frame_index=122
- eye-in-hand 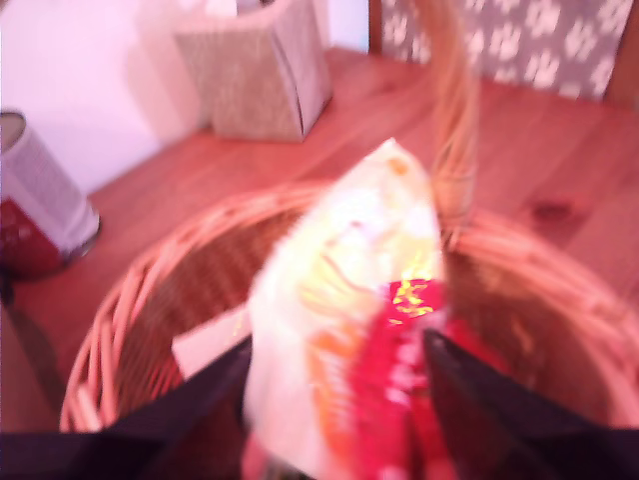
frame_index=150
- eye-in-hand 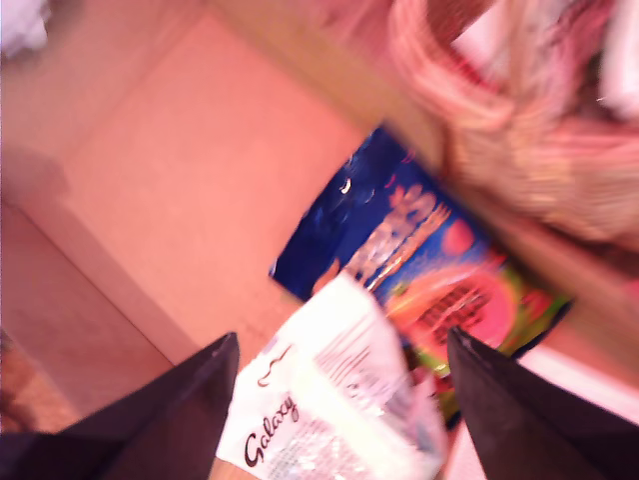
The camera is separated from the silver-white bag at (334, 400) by 9.5 in.
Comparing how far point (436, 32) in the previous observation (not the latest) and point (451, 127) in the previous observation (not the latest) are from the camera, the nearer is point (436, 32) in the previous observation (not the latest).
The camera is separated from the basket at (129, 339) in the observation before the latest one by 7.4 in.
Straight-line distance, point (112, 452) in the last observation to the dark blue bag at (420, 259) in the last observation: 8.3 in.
